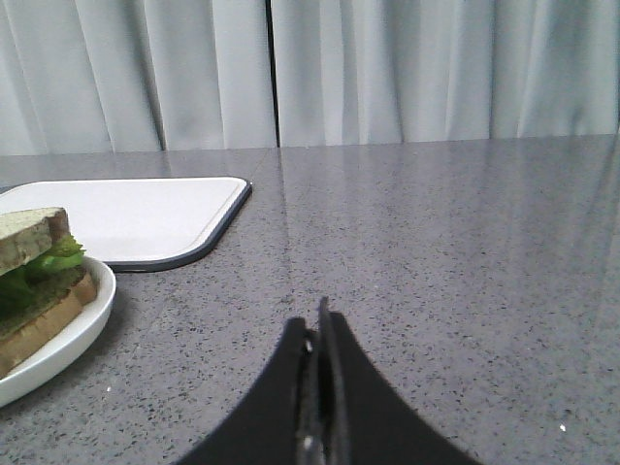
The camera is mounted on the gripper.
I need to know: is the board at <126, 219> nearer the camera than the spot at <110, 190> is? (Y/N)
Y
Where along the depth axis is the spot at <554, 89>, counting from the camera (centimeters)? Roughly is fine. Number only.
72
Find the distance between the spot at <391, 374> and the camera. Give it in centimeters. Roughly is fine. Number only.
26
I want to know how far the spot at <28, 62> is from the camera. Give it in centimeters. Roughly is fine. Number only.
75
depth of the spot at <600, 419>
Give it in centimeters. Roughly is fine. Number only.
22
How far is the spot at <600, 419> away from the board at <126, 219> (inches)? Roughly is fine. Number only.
17
